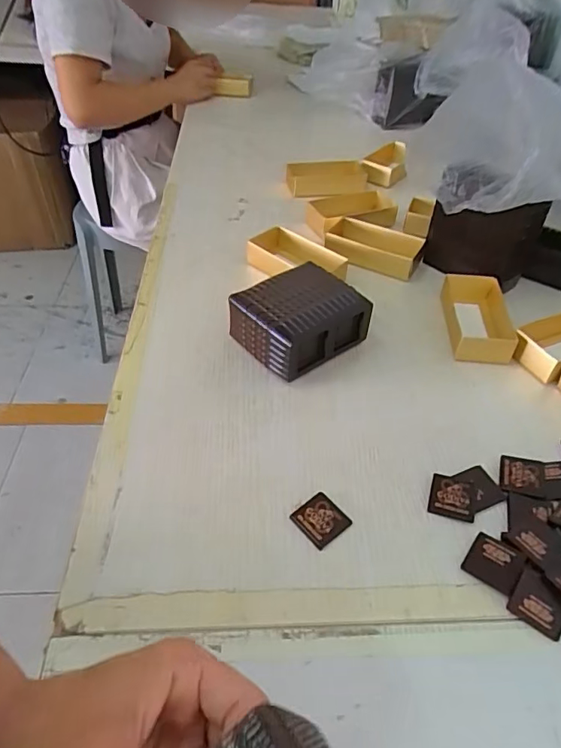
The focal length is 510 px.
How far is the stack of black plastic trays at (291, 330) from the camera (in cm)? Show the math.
Opposite edges: (244, 349), (353, 287)
True span ≈ 12.8 cm
Apparent span = √((353 - 244)² + (349 - 287)²) = 125 px
Distance = focal length · true span / apparent span = 510 · 12.8 / 125 = 52.2 cm
